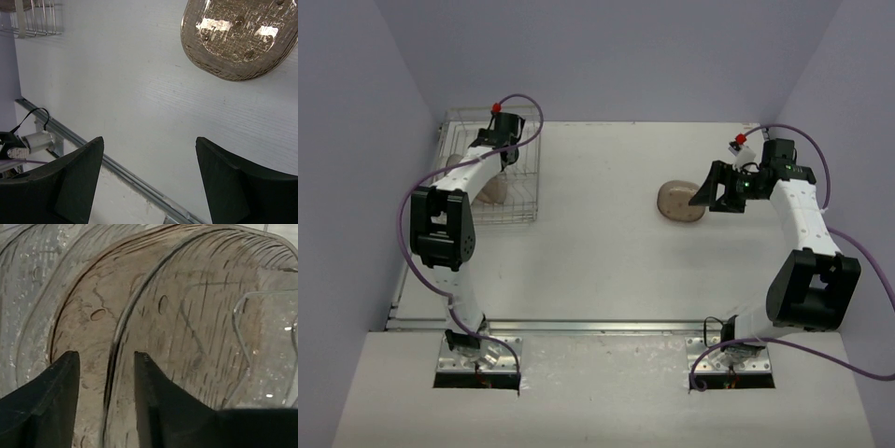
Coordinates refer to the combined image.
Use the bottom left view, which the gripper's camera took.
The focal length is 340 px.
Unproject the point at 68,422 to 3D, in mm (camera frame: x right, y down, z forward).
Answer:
(-27, 29, 112)

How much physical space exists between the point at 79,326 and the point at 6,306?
0.052m

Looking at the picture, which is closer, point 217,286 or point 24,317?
point 24,317

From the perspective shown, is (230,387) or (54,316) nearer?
(54,316)

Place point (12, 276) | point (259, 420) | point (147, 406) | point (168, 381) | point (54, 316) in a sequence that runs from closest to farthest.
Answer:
point (259, 420) < point (147, 406) < point (168, 381) < point (54, 316) < point (12, 276)

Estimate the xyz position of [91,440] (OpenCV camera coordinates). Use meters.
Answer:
(-0.028, 0.051, 0.168)

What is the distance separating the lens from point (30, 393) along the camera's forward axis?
0.305ft

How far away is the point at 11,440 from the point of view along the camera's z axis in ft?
0.180

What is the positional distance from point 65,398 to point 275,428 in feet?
0.269

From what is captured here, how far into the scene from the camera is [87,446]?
171 mm

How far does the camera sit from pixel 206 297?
0.195 metres

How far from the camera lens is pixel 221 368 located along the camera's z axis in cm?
22.0

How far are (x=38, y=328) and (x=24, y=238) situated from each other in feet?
0.188

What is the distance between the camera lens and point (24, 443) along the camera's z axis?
6.3 centimetres

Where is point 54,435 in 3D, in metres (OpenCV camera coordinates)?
(-0.025, 0.026, 0.089)

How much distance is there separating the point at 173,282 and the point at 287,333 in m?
0.099

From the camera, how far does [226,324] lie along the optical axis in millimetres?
212

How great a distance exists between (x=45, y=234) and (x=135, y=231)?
0.168 ft

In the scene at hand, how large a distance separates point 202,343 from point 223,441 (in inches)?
6.81

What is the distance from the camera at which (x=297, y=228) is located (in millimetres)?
220

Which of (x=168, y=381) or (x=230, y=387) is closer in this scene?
(x=168, y=381)

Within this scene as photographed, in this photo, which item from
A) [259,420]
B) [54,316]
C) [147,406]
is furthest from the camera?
[54,316]

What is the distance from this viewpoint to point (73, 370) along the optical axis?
0.409 feet
